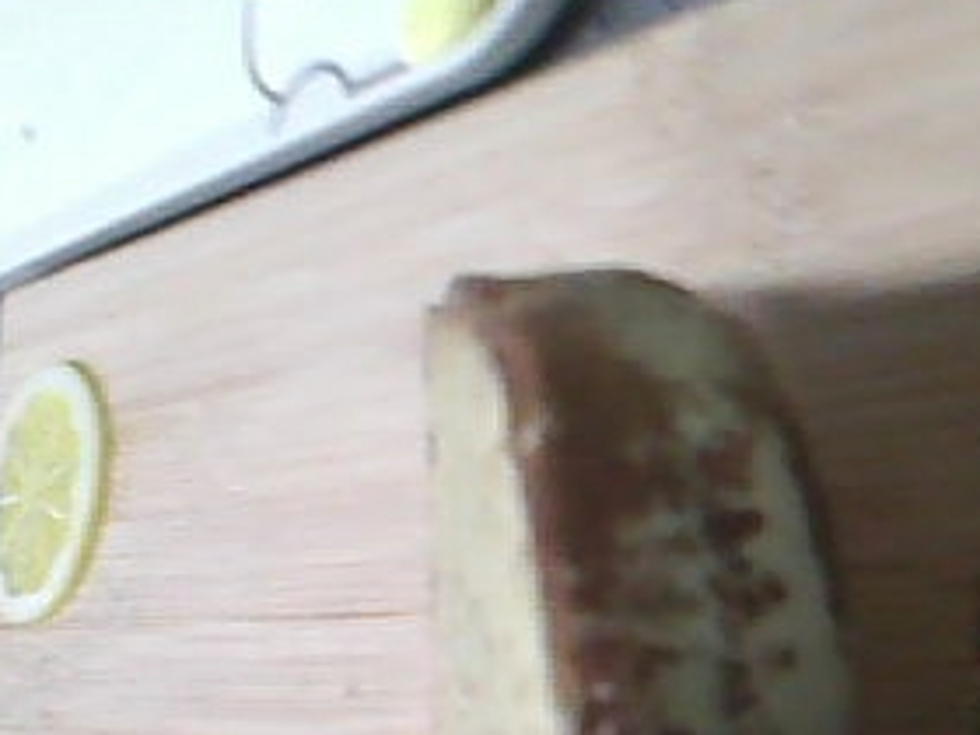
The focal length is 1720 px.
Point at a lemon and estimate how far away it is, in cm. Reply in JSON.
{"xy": [54, 446], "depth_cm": 38.3}
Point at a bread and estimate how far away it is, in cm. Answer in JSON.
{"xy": [645, 694], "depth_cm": 9.1}
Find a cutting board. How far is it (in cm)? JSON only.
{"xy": [964, 152], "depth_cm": 21.0}
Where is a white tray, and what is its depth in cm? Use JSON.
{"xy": [61, 71], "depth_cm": 45.8}
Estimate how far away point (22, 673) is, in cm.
38.6
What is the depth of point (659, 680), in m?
0.09
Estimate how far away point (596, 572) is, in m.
0.09
